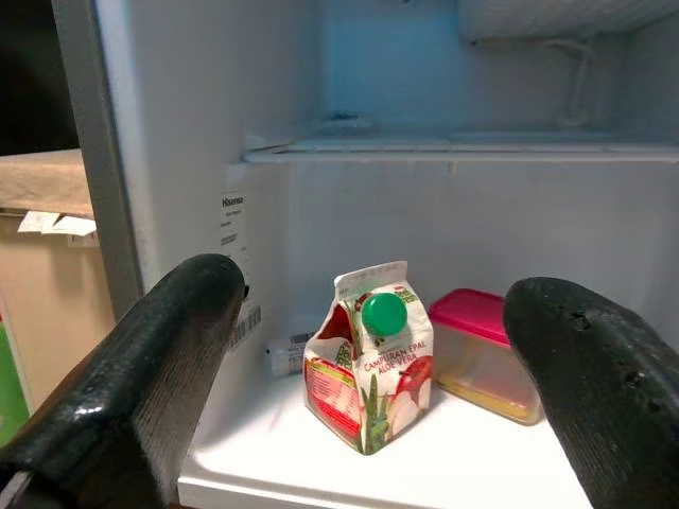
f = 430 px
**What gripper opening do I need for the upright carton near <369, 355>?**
Probably around 9.0 cm.

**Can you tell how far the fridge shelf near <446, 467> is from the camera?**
It's 27.0 cm away.

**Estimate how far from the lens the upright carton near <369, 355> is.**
27.7 cm.

